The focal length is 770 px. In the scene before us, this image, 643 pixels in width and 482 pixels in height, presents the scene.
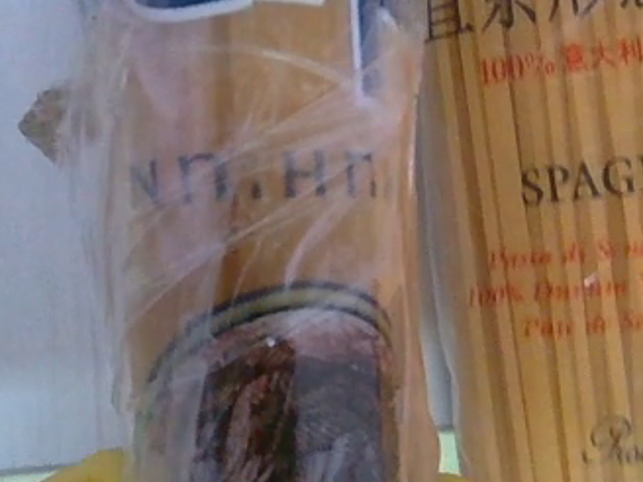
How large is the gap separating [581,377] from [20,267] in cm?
9.6

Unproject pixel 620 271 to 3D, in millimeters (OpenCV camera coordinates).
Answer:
(46, 5, 123)

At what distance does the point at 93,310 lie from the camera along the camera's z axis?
0.136 m

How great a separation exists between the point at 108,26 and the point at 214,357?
0.027 meters

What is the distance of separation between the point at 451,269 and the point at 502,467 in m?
0.033

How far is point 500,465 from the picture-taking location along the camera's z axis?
0.421ft

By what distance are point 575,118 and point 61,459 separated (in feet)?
0.340

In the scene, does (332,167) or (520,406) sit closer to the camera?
(332,167)

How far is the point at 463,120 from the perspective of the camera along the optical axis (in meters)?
0.130

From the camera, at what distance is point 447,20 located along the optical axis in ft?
0.427

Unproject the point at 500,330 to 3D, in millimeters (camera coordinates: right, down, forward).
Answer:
(29, 14, 127)

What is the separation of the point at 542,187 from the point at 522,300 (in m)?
0.018

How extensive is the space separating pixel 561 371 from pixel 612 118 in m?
0.041

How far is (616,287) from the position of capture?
0.123m

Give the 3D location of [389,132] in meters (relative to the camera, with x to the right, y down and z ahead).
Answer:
(0.005, -0.009, 0.060)

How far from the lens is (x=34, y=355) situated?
0.436 ft

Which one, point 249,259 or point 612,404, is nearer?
point 249,259

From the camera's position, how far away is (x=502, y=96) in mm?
127

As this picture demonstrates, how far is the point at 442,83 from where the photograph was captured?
0.431ft

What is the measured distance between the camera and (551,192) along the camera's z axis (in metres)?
0.125

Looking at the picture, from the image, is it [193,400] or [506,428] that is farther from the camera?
[506,428]
